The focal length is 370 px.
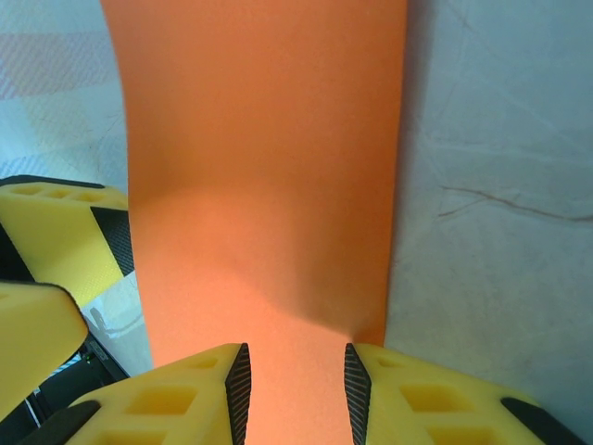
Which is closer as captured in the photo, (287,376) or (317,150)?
(317,150)

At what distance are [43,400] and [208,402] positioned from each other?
1.400ft

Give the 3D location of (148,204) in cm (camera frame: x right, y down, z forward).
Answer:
(-5.1, -0.7, 13.0)

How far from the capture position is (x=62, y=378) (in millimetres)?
391

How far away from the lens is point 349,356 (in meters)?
0.09

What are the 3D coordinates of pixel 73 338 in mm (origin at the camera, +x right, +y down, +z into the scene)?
(-52, 27, 86)

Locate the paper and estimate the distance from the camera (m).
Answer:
(270,185), 0.087 m

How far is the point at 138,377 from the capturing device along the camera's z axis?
0.07 metres

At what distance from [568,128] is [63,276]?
0.512 feet

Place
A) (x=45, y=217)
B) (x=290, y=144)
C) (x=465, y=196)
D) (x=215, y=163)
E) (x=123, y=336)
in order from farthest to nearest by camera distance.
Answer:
(x=123, y=336)
(x=45, y=217)
(x=215, y=163)
(x=290, y=144)
(x=465, y=196)

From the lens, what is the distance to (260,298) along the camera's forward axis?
108mm

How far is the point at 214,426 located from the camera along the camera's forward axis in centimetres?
5.9

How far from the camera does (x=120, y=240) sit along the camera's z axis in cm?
13.4

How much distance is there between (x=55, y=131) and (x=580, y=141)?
9.70 inches

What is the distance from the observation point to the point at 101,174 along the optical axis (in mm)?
183

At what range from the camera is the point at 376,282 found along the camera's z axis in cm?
7.7

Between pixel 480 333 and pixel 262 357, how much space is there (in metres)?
0.07

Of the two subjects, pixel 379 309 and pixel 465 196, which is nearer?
pixel 465 196
